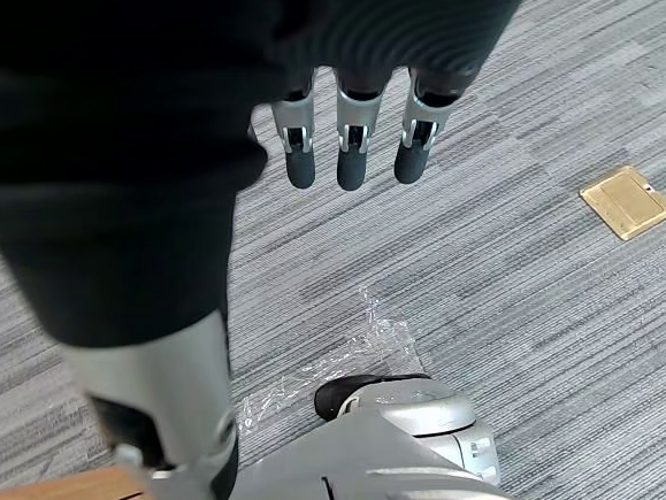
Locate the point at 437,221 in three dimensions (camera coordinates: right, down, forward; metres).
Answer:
(0.188, -0.051, 0.631)

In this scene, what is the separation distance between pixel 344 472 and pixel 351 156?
14.6 centimetres

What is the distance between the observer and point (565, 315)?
1.822ft

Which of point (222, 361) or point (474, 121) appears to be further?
point (474, 121)

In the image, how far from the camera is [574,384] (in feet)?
1.717

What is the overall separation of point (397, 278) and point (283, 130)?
468mm

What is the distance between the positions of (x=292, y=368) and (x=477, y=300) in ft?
1.070

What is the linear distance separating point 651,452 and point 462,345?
0.961ft

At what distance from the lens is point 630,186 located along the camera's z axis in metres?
0.612

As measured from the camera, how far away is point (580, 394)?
1.698ft

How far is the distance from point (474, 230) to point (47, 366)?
805 millimetres

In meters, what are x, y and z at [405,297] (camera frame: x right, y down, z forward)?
(0.122, 0.080, 0.584)

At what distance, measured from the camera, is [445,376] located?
54.1 centimetres

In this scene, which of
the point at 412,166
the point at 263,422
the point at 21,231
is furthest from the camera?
the point at 263,422

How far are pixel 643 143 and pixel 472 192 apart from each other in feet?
1.047

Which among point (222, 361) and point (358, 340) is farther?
point (358, 340)

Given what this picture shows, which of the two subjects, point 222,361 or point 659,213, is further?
point 659,213

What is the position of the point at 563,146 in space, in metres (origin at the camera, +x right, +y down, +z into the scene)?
(0.424, -0.190, 0.655)

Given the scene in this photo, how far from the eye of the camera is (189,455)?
66 millimetres

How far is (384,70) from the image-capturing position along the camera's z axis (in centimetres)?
6.9

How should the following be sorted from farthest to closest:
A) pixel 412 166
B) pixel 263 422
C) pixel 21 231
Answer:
pixel 263 422, pixel 412 166, pixel 21 231

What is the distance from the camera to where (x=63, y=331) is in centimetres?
5.1

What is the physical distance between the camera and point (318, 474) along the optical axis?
6.07 inches
